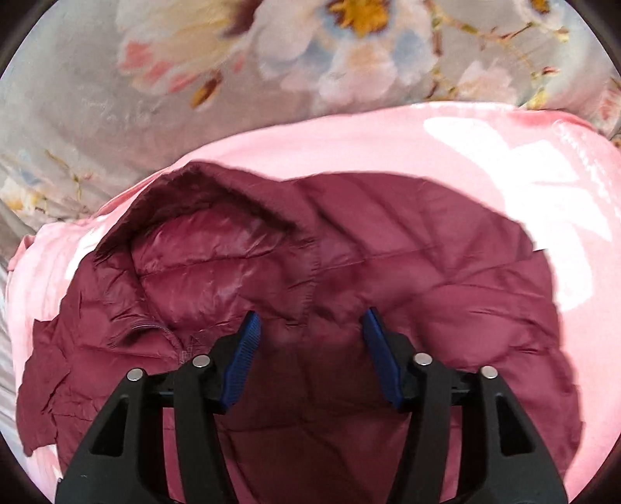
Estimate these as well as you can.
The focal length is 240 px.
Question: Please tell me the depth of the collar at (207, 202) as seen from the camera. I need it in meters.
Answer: I'd estimate 0.19 m.

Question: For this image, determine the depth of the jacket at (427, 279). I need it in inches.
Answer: Roughly 5 in.

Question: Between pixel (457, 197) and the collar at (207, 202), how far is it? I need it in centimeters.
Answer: Around 20 cm.

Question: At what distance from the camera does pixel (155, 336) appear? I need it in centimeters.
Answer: About 15 cm from the camera.

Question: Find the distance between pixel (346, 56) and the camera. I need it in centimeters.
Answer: 20 cm.

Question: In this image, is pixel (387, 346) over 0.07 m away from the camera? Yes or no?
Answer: Yes.

